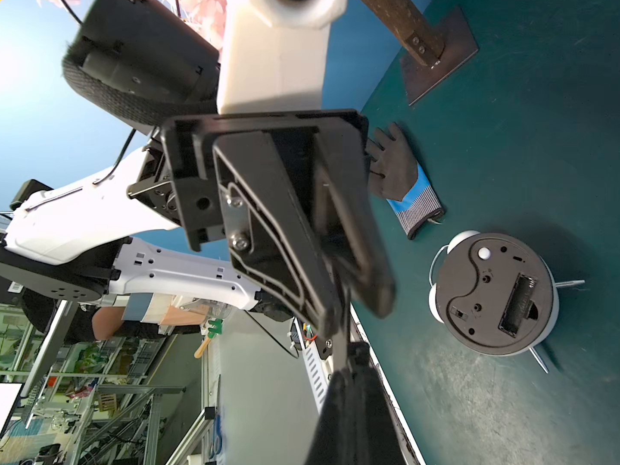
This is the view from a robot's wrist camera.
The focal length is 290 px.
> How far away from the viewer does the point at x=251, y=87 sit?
It's roughly 4.8 inches from the lens.
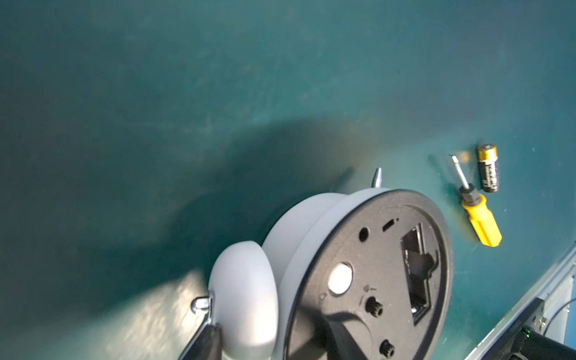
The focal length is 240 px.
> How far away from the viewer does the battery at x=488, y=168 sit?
It's roughly 9.7 inches from the lens.
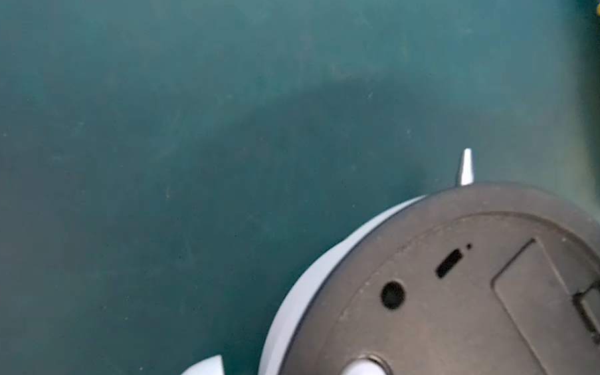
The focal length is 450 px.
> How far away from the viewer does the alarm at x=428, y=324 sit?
It's roughly 3.8 inches from the lens.
